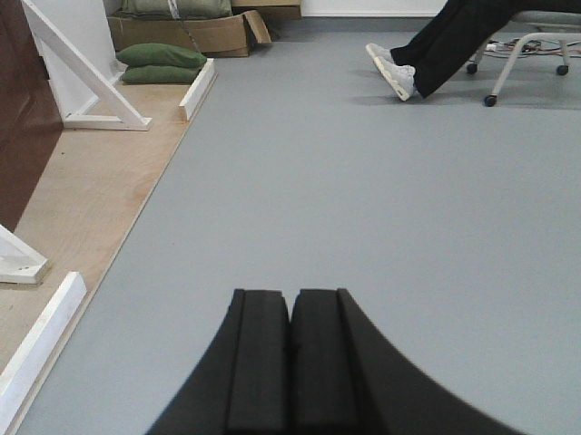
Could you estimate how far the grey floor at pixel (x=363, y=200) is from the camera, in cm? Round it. about 165 cm
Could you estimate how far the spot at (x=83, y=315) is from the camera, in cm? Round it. about 124 cm
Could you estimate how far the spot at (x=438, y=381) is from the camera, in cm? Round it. about 102 cm
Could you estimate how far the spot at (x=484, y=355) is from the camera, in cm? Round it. about 112 cm
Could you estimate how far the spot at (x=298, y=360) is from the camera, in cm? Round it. about 12 cm
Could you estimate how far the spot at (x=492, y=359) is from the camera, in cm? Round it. about 111 cm
